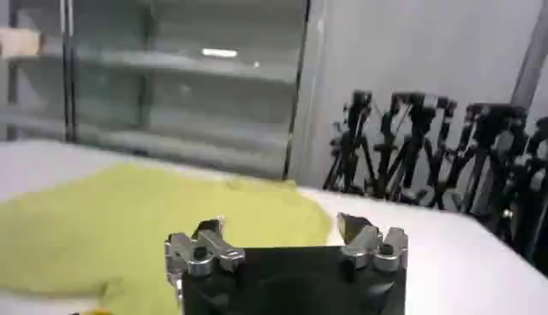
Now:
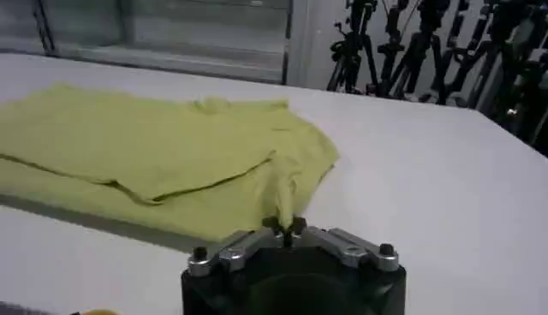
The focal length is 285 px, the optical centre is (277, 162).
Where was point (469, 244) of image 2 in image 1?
out of view
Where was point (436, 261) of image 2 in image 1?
out of view
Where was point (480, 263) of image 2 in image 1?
out of view
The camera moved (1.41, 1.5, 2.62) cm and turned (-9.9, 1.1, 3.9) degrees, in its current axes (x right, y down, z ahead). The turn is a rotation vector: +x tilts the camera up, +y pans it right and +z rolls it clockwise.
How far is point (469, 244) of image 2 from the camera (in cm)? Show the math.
Match in image 1: out of view, so can't triangulate
Estimated depth ≈ 25.4 cm
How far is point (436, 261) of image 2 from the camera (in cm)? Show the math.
Match in image 1: out of view, so can't triangulate
Estimated depth ≈ 23.3 cm
